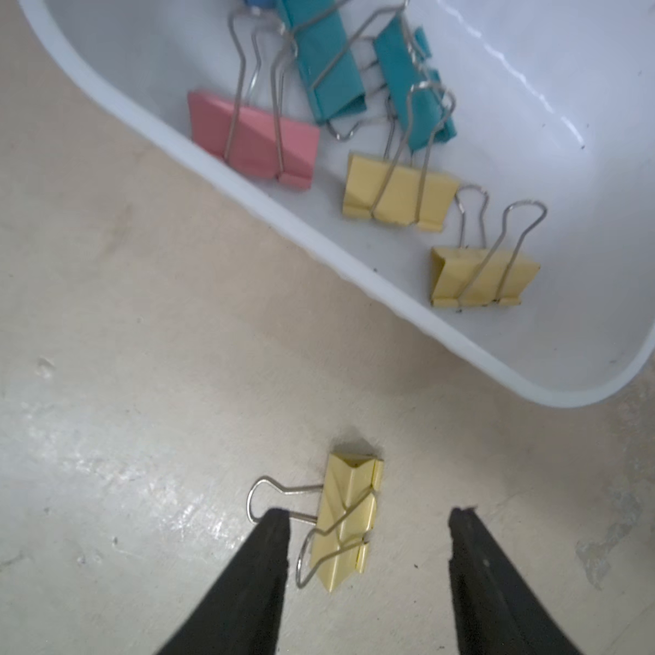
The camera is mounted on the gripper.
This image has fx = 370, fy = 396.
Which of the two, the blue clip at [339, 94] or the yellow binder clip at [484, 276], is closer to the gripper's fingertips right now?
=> The yellow binder clip.
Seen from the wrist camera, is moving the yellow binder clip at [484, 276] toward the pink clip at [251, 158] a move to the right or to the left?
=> Left.
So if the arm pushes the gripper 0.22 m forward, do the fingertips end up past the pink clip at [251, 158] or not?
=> Yes.
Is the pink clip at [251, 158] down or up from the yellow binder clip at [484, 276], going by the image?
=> Up.
